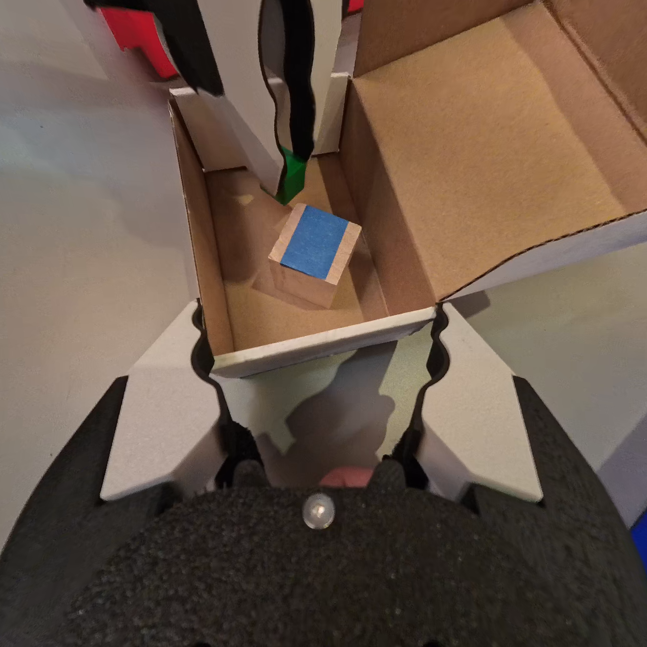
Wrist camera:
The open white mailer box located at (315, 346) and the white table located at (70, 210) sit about 0.199 meters from each other.
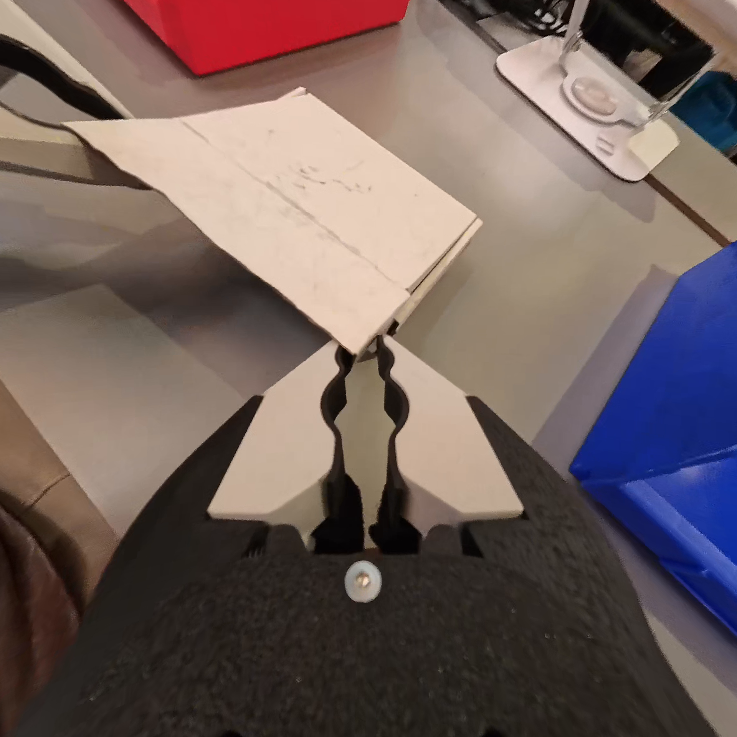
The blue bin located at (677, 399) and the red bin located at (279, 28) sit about 0.425 meters from each other.
